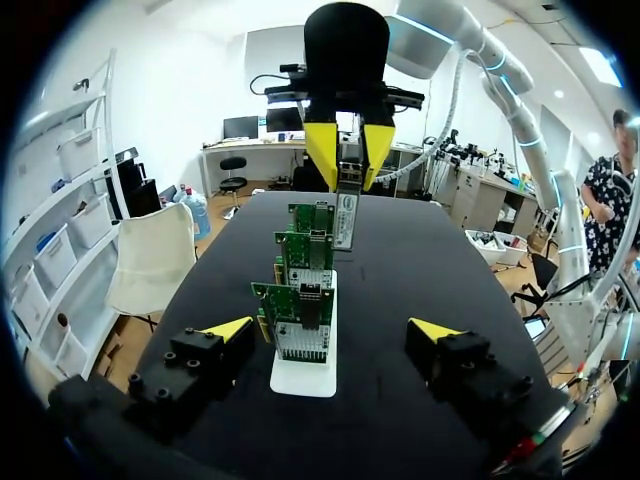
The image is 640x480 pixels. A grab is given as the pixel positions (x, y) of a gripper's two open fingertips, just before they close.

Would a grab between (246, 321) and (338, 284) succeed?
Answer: No

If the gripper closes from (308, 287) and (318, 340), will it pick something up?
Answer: Yes

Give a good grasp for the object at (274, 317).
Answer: [[245, 306], [343, 311]]

